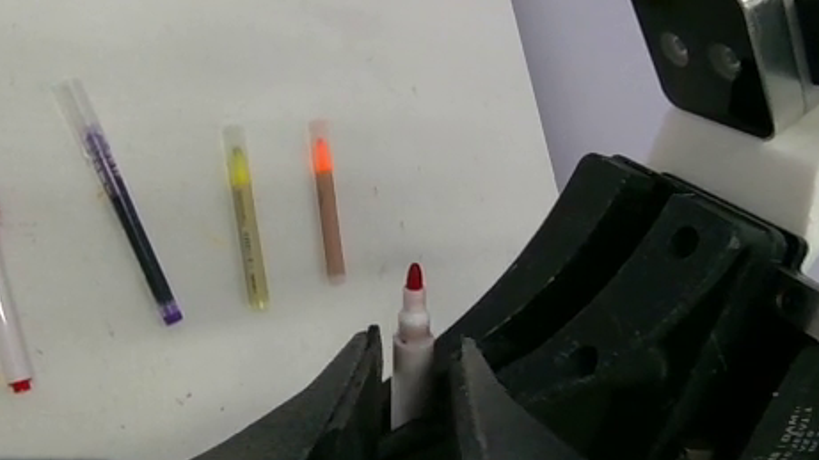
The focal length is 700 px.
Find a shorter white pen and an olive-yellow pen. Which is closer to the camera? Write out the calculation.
Shorter white pen: at (414, 341), depth: about 14.9 cm
Olive-yellow pen: at (231, 137), depth: about 45.1 cm
Depths: 14.9 < 45.1
Closer: shorter white pen
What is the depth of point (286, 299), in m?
0.458
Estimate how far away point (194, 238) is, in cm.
41.5
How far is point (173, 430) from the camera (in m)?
0.380
